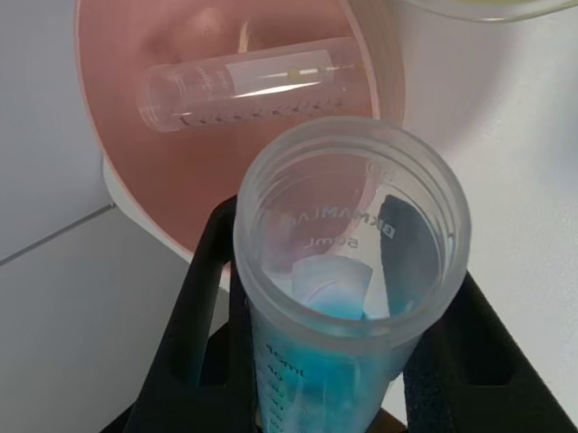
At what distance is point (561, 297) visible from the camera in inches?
9.74

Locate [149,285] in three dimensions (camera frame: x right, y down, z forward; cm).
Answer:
(-13.9, 6.9, 55.1)

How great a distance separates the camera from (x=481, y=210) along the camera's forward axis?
253 millimetres

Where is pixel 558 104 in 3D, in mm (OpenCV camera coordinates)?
(103, -43, 216)

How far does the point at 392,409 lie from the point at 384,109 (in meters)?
0.231

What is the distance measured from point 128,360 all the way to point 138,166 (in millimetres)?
395

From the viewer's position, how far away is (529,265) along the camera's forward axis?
250 mm

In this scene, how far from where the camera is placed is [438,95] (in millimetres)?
243

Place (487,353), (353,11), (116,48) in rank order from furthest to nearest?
(116,48) → (353,11) → (487,353)

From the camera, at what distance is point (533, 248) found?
0.807 ft

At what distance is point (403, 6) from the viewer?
23.7 centimetres

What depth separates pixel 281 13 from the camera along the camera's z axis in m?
0.255

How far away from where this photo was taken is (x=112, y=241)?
1.499 feet

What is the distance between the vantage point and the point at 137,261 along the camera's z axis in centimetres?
50.9

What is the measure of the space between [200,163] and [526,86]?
0.496 feet

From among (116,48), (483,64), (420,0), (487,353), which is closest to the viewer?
(487,353)

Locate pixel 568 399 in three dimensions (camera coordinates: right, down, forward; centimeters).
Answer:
(13.3, 8.7, 26.6)

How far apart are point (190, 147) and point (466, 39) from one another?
0.137 m

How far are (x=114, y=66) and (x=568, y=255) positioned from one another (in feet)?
0.711

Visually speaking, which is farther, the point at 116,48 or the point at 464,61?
the point at 116,48

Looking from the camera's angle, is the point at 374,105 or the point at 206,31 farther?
the point at 206,31

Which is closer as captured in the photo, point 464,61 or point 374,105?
point 374,105
